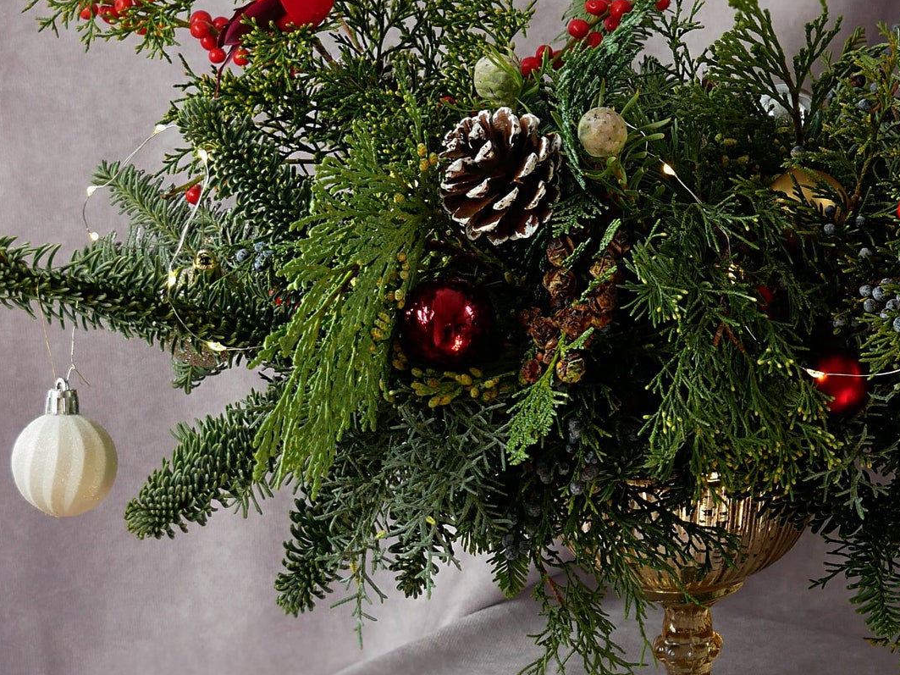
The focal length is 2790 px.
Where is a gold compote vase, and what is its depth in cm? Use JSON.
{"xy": [690, 655], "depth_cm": 145.7}
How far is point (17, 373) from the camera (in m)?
1.872
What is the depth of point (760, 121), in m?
1.371
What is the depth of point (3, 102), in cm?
184.5
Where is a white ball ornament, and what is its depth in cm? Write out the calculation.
Position in the image: (64, 459)
Edge pixels: (62, 380), (66, 517)
Size in pixels = sqrt((66 - 62)**2 + (517 - 380)**2) = 137 px
Actual size ~ 6.8 cm
Depth = focal length * actual size / size in pixels = 2790 * 6.8 / 137 = 138.5 cm
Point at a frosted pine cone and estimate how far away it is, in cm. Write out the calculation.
Position in the image: (499, 175)
Edge pixels: (499, 105), (501, 244)
Size in pixels = sqrt((501 - 499)**2 + (244 - 105)**2) = 139 px
Actual size ~ 6.2 cm
Depth = focal length * actual size / size in pixels = 2790 * 6.2 / 139 = 124.4 cm
